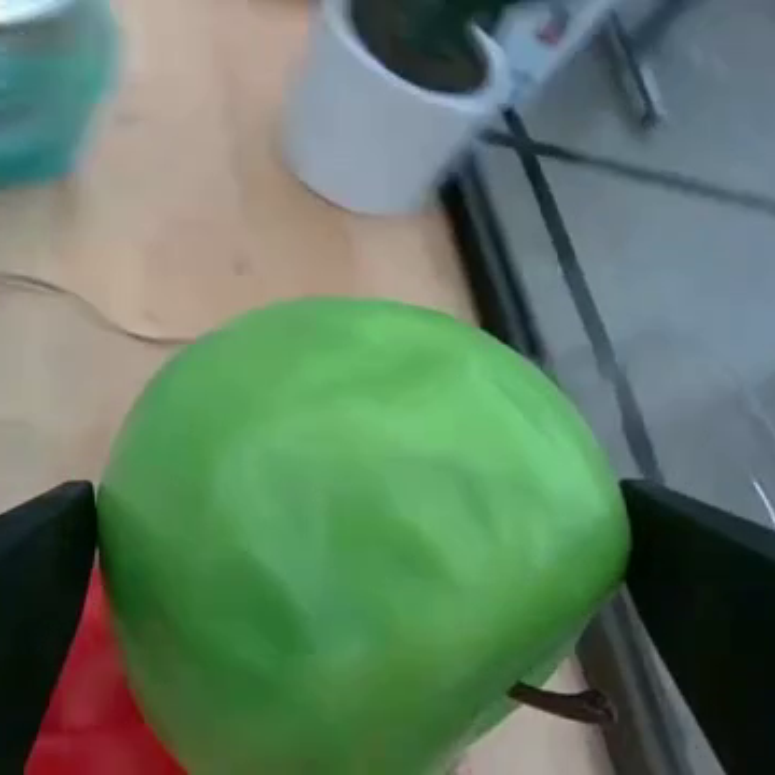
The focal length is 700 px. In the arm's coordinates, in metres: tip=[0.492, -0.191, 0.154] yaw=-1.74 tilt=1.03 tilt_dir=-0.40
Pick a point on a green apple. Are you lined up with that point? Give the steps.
Green apple: pixel (360, 528)
Where the gripper would land if it went straight down: (353, 512)
Gap right in the picture ≈ -0.011 m
Gap up in the picture ≈ -0.016 m
Picture right, in the arm's axes = (cos(yaw), sin(yaw)) = (cos(-1.74), sin(-1.74)) = (-0.168, -0.986)
Picture up, in the arm's axes = (-sin(yaw), cos(yaw)) = (0.986, -0.168)
Move = gap right × picture right + gap up × picture up = -0.011 × (-0.168, -0.986) + (-0.016) × (0.986, -0.168) = (-0.014, 0.014) m
Goal = tip + move = (0.492, -0.191) + (-0.014, 0.014) = (0.478, -0.177) m
Length of the move = √((-0.014)² + 0.014²) = 0.01980 m
Lined up (within 0.02 m)? 0.01980 < 0.02, so yes
